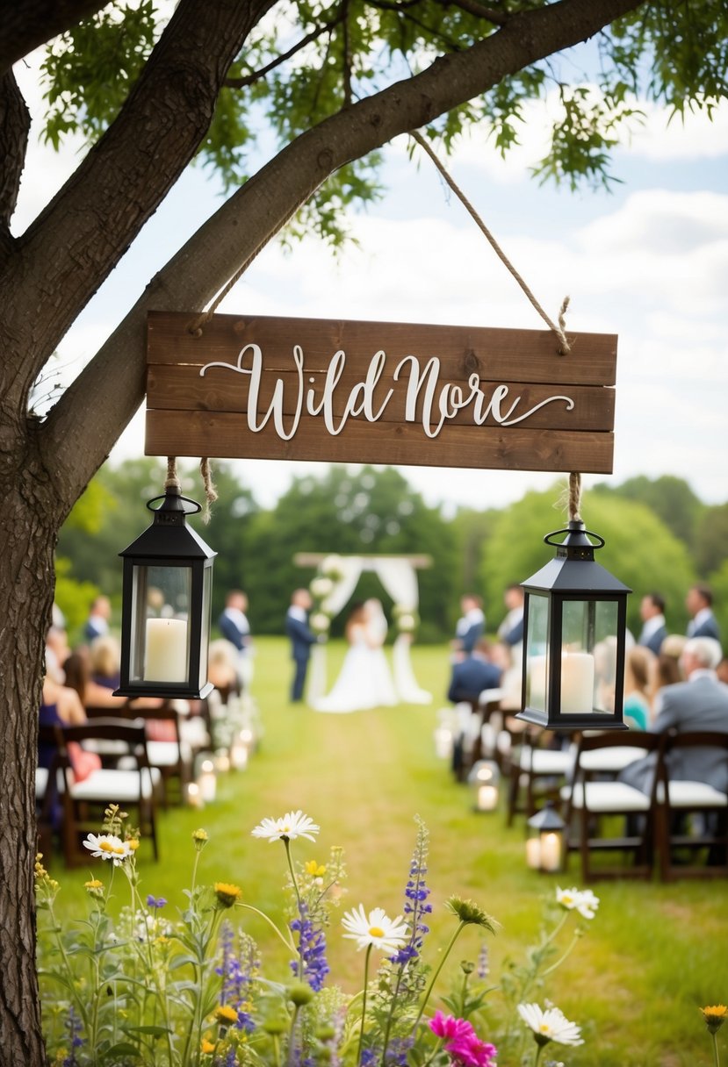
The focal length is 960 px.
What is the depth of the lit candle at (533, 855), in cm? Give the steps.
Endpoints: (535, 836), (535, 870)
Actual size ≈ 22.8 cm
Apparent size = 870 - 836 = 34 px
Distance from the camera = focal length × actual size / apparent size = 960 × 22.8 / 34 = 643.8 cm
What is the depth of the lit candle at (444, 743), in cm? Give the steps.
Endpoints: (442, 726), (442, 760)
Actual size ≈ 37.7 cm
Apparent size = 760 - 726 = 34 px
Distance from the camera = focal length × actual size / apparent size = 960 × 37.7 / 34 = 1064.5 cm
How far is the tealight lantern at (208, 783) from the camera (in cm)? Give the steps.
Endpoints: (207, 758), (207, 803)
Actual size ≈ 38.3 cm
Apparent size = 803 - 758 = 45 px
Distance from the camera = focal length × actual size / apparent size = 960 × 38.3 / 45 = 817.1 cm
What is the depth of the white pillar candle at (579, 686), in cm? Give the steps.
Endpoints: (578, 651), (577, 713)
Actual size ≈ 15.1 cm
Apparent size = √((578 - 577)² + (713 - 651)²) = 62 px
Distance from the camera = focal length × actual size / apparent size = 960 × 15.1 / 62 = 233.8 cm
